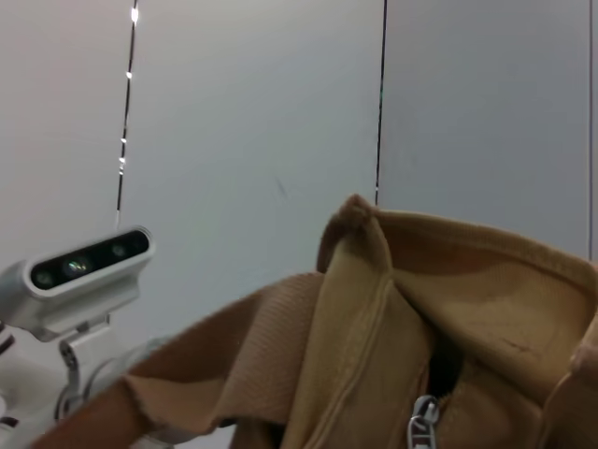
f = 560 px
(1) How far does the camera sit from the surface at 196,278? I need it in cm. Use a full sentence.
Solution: The camera sees the surface at 196,278 at a depth of 83.1 centimeters.
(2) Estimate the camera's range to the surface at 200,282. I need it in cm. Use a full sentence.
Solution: Seen from the camera, the surface at 200,282 lies at a depth of 83.3 centimeters.
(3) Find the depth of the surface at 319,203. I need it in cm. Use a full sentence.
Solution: In camera coordinates, the surface at 319,203 has a depth of 90.7 centimeters.
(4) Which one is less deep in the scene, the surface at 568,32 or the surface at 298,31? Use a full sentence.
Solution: Of the surface at 568,32 and the surface at 298,31, nearest the camera position is the surface at 568,32.
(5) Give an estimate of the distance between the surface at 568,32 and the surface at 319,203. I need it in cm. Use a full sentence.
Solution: The distance from the surface at 568,32 to the surface at 319,203 is 41.8 centimeters.
